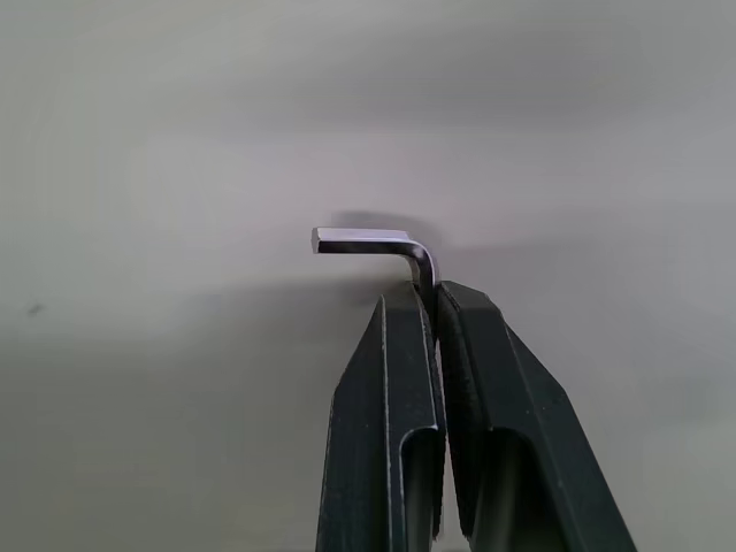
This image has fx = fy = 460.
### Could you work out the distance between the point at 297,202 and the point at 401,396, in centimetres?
6.3cm

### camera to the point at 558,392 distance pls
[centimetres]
6.6cm

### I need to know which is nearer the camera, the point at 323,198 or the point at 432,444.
The point at 432,444

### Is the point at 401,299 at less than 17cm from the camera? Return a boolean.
True

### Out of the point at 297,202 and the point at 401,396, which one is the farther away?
The point at 297,202

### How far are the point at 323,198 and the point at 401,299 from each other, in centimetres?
4.0cm

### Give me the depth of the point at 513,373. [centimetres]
6.7cm

